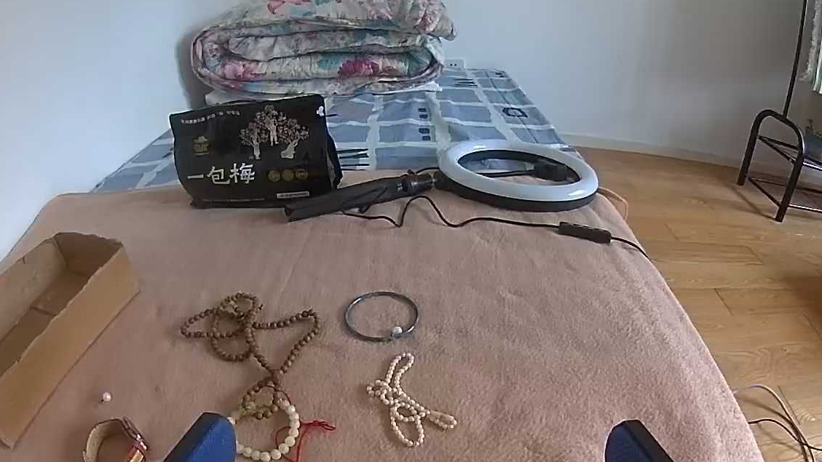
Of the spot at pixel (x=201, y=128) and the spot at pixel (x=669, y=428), the spot at pixel (x=201, y=128) is higher.
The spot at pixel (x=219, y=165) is 7.2 cm above the bed.
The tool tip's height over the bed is 17.4 cm.
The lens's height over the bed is 28.1 cm.
